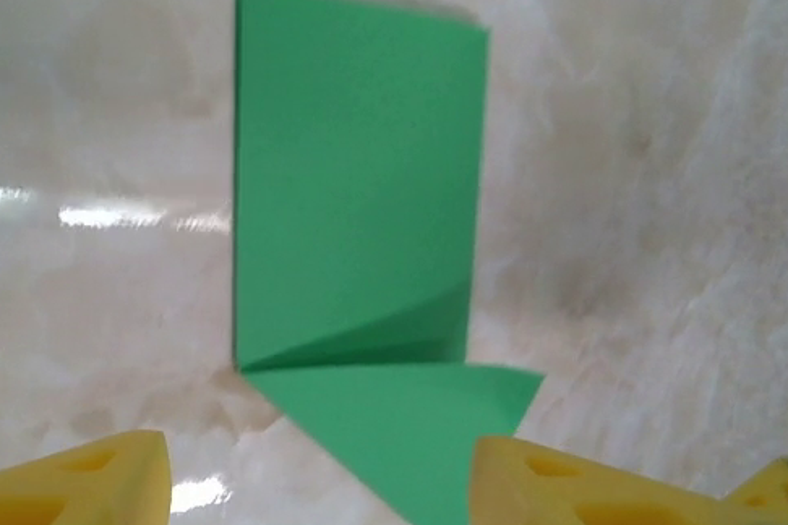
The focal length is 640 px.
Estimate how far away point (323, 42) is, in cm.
17.3
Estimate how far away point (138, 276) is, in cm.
14.8
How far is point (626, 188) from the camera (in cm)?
29.3
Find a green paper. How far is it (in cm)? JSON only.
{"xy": [360, 94], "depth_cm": 18.3}
